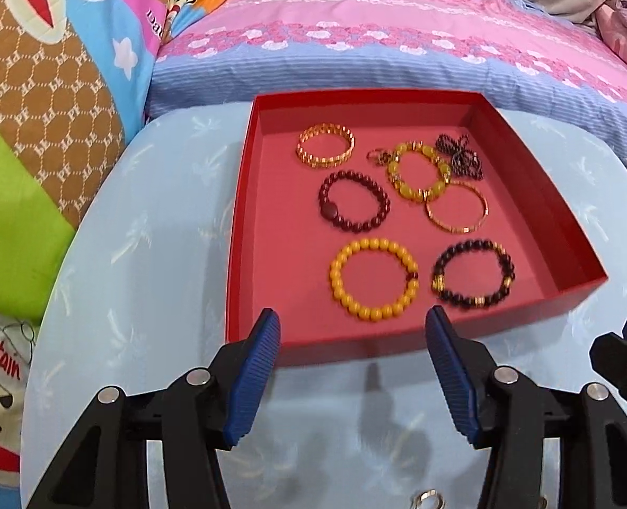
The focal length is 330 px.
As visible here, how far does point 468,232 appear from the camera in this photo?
24.0cm

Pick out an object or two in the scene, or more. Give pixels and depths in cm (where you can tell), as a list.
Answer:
- bed (403, 37): 40.6 cm
- ring (429, 502)
- tray (403, 339): 16.2 cm
- tabletop (149, 254): 24.7 cm

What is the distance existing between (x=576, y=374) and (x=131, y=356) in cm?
31.7

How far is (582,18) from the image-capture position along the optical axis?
24.40 inches

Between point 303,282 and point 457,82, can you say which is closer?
point 303,282

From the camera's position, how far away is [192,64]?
37.7 cm

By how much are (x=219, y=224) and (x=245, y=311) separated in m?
0.096

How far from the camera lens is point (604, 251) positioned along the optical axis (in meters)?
0.215

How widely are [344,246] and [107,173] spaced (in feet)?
0.955

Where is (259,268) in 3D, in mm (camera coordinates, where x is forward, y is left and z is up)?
(233, 39, -10)

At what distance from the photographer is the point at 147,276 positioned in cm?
23.5

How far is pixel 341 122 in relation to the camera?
312 mm

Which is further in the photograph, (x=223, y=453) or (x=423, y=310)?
(x=423, y=310)

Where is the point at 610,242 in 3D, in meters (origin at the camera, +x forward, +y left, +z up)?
(0.219, -0.288, 0.004)

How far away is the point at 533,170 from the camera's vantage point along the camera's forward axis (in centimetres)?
22.2

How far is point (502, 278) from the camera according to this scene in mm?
213

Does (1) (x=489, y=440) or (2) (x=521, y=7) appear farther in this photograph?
(2) (x=521, y=7)

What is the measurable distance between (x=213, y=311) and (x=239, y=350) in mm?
131
